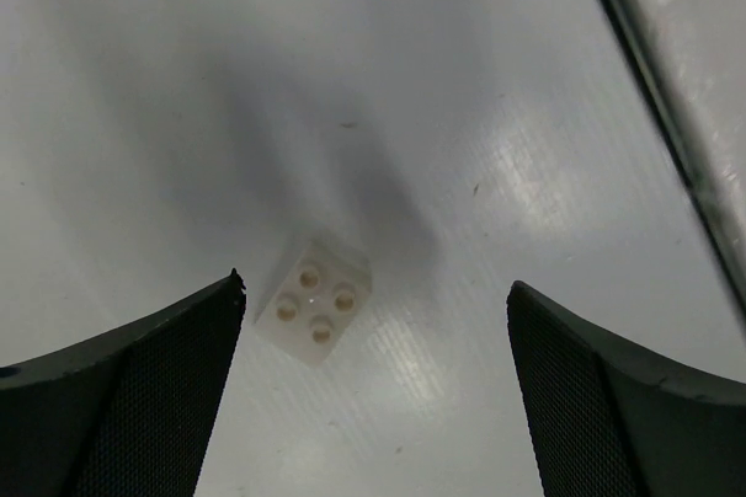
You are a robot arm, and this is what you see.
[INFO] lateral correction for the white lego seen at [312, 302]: left
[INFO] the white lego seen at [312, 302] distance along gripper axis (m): 0.017
